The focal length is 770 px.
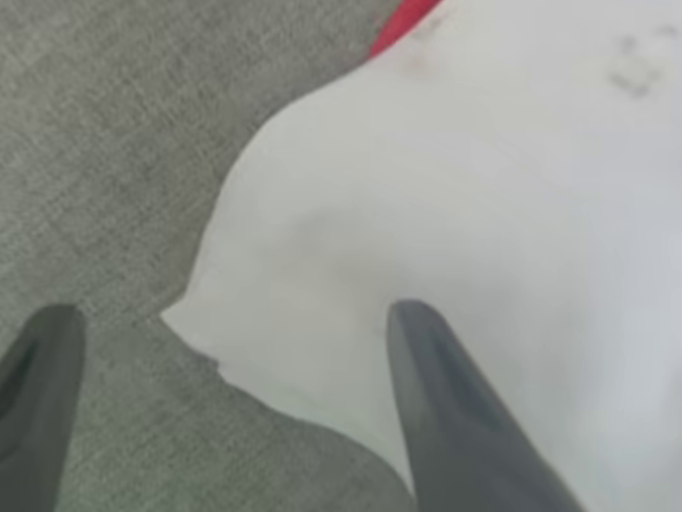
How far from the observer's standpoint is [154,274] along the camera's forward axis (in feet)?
0.414

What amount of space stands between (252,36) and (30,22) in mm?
38

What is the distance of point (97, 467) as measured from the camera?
0.406 feet

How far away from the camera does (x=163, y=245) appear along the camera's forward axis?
127 mm

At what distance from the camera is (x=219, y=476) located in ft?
0.415

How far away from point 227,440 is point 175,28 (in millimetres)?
71

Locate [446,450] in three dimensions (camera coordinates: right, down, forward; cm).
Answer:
(1.1, 2.1, 8.2)

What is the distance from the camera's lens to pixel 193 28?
12.9 centimetres

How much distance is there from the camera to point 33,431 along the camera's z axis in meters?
0.077

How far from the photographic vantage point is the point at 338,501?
12.9 centimetres

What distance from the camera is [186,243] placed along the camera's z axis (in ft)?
0.417

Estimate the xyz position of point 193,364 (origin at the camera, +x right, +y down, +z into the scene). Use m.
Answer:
(-0.025, 0.018, 0.127)

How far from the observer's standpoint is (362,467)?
0.426 feet

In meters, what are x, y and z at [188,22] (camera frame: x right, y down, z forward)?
(-0.026, -0.040, 0.129)
